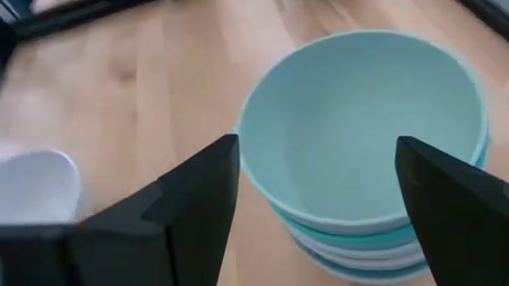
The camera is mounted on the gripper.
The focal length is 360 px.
forward end effector travel left to the lone white bowl at pixel (13, 189): 215 millimeters
the lone white bowl at pixel (13, 189) horizontal side vs hand: left
TCP vertical move in camera frame for the lone white bowl at pixel (13, 189): down
